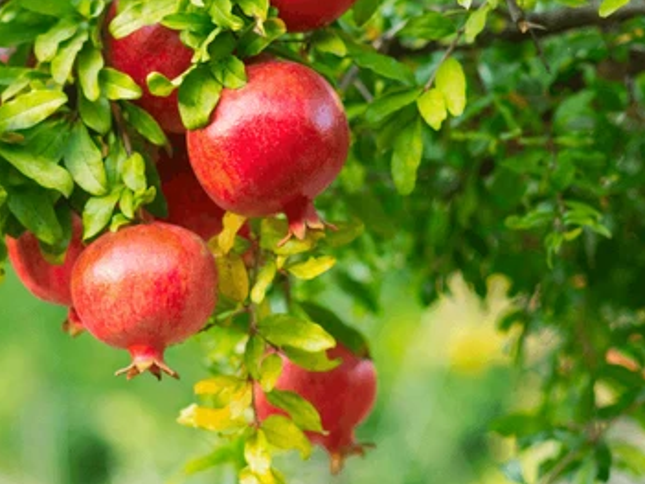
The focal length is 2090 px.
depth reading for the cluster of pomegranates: 110.3 cm.
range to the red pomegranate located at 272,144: 109.7 cm.
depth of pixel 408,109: 126.4 cm.
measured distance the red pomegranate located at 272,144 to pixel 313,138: 2.3 cm.
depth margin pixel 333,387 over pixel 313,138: 18.9 cm.
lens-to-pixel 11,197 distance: 115.5 cm.
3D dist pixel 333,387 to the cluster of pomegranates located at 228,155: 24.5 cm.
